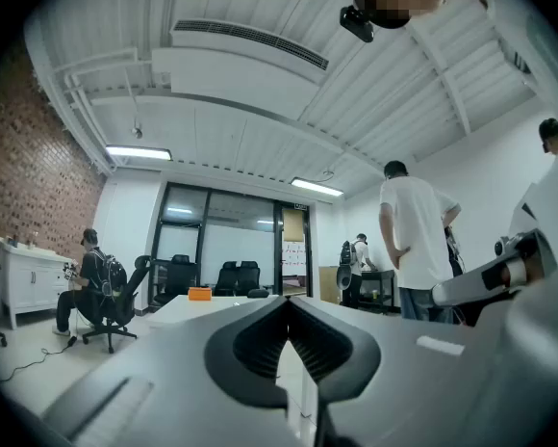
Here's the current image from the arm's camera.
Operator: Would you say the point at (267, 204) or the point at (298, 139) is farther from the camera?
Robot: the point at (267, 204)
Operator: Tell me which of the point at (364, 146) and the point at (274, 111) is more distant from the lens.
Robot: the point at (364, 146)
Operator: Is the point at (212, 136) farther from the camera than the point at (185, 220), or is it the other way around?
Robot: the point at (185, 220)
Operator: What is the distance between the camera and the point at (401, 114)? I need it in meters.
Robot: 1.36 m
